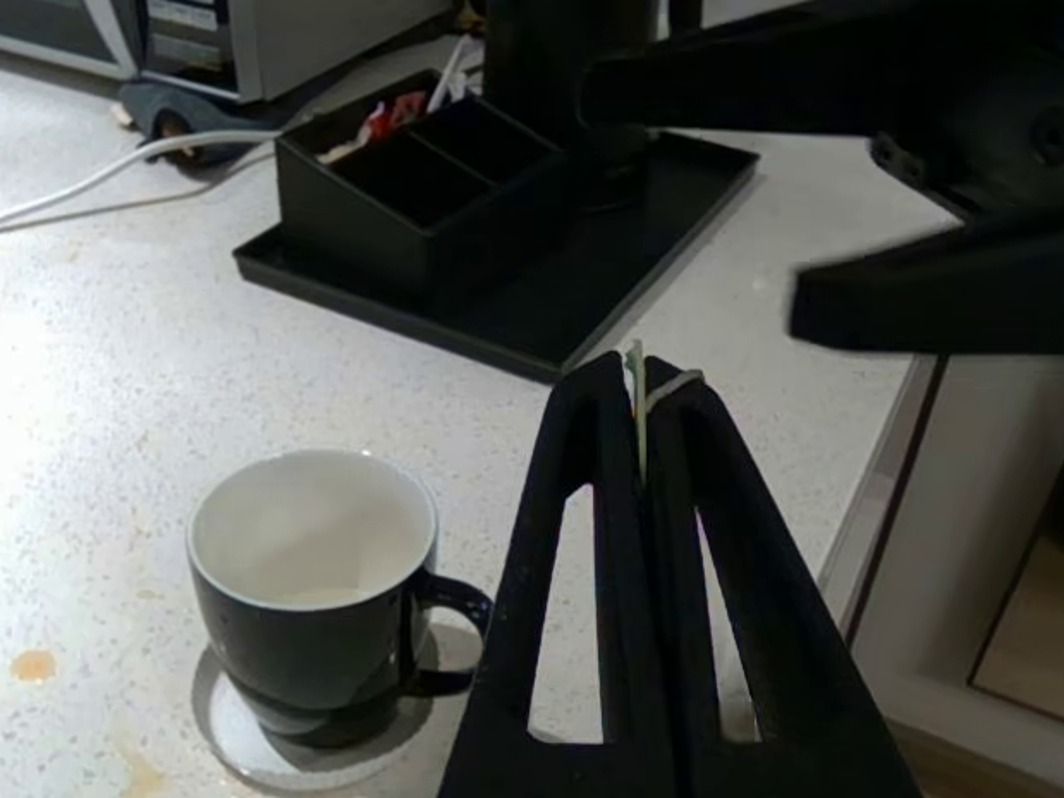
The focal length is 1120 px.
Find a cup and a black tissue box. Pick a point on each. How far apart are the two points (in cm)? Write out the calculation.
Cup: at (308, 540), depth ≈ 42.1 cm
Black tissue box: at (432, 210), depth ≈ 72.4 cm
Gap across the image ≈ 19.2 cm
Depth gap = 72.4 − 42.1 = 30.3 cm
Straight-line distance = √(gap across the image² + depth gap²) = √(19.2² + 30.3²) = 35.9 cm
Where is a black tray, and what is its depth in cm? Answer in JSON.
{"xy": [530, 322], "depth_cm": 69.6}
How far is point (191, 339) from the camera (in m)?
0.67
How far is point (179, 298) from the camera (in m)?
0.70
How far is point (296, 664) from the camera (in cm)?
40.5
